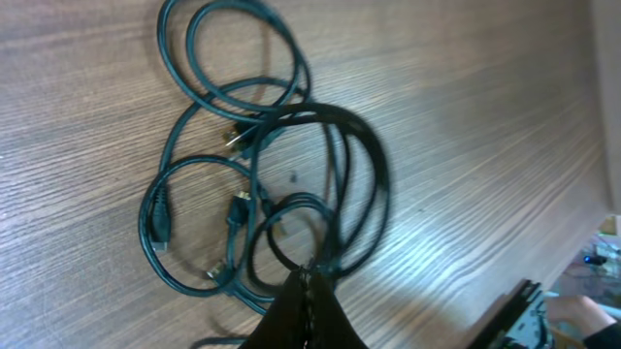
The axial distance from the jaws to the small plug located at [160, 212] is 11.3 cm.
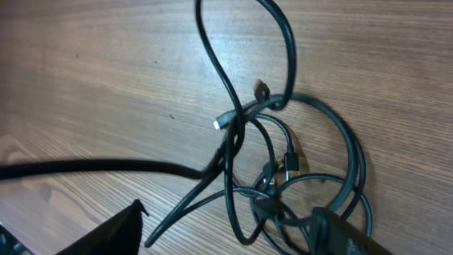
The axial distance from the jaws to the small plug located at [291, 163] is 17.0 cm.
